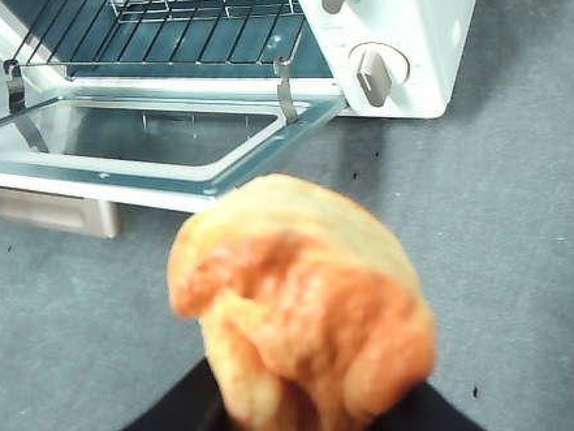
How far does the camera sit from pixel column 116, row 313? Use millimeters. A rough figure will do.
426 mm
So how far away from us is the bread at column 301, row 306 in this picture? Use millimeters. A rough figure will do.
81 mm
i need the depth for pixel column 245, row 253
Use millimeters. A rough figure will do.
84 mm
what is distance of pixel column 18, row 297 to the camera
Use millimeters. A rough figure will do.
467 mm
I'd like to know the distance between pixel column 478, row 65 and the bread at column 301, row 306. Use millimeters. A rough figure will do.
377 mm
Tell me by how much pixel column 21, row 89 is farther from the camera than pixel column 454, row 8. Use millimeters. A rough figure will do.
159 mm
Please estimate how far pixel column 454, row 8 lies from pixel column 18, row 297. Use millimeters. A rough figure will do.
382 mm
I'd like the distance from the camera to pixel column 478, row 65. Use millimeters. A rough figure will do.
413 mm
